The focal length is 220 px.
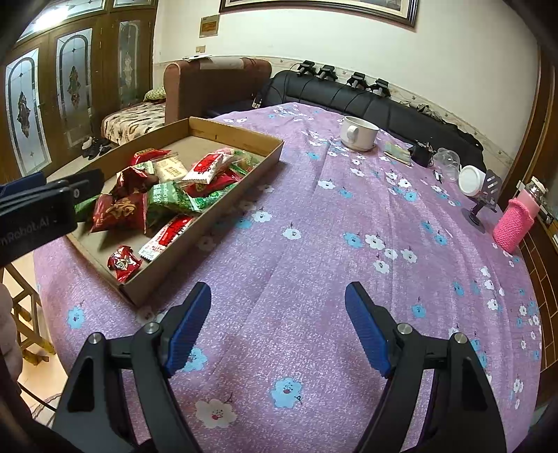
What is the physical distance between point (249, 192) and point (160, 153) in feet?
0.501

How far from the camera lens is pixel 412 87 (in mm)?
1100

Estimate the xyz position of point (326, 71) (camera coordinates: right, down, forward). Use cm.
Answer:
(38.5, -121.5, 129.1)

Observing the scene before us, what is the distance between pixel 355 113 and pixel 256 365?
1545mm

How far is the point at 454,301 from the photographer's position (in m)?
0.178

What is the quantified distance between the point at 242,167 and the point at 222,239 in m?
0.117

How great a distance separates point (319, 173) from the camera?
323 mm

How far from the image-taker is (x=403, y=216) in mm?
278

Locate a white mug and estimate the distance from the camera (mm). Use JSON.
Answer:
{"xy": [360, 133], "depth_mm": 401}

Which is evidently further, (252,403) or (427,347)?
(252,403)

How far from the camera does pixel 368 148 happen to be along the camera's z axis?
0.428 m

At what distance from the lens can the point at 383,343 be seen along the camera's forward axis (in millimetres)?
65

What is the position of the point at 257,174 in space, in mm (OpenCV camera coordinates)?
(-24, -69, 263)

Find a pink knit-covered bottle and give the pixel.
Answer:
(514, 225)

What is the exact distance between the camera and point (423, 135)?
43.36 inches

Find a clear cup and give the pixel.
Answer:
[447,160]

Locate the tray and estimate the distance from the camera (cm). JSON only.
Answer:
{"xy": [244, 139], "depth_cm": 33.2}

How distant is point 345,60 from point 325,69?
19.5 cm

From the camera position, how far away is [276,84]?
4.646 ft

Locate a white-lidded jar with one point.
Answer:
(471,179)

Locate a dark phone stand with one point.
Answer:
(485, 198)

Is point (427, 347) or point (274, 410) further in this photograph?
point (274, 410)

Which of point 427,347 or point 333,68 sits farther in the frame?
point 333,68
